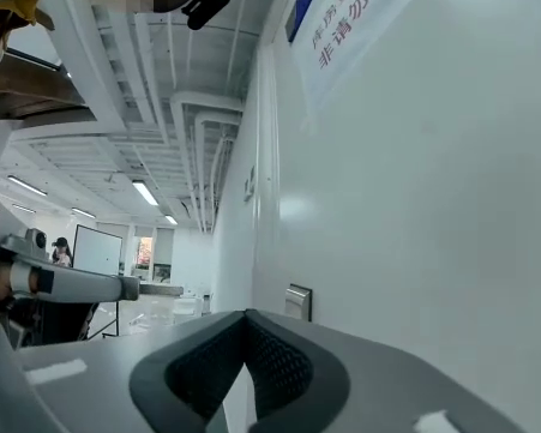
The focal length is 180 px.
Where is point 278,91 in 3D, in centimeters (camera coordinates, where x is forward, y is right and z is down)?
(48.3, 3.2, -36.7)

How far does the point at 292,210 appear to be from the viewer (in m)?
0.35

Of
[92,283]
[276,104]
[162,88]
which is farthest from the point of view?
[162,88]

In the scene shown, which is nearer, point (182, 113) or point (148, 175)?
point (182, 113)

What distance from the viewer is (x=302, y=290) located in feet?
0.90

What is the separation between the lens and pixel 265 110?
0.54 m

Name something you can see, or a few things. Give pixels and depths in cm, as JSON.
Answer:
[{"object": "plate", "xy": [298, 301], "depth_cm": 27.5}]

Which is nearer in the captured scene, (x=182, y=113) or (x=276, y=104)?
(x=276, y=104)

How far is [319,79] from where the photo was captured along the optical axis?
0.899 feet

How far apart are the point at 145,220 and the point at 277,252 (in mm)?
4729

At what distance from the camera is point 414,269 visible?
0.407ft

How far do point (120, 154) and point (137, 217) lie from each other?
2.54 metres

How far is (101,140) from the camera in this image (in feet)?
4.81

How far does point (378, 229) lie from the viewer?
0.17m

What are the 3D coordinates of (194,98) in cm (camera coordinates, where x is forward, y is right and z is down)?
(107.2, -49.8, -82.3)

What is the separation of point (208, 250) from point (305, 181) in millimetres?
4385

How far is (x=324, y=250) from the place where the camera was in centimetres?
24.6

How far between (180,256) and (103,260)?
2.41 m
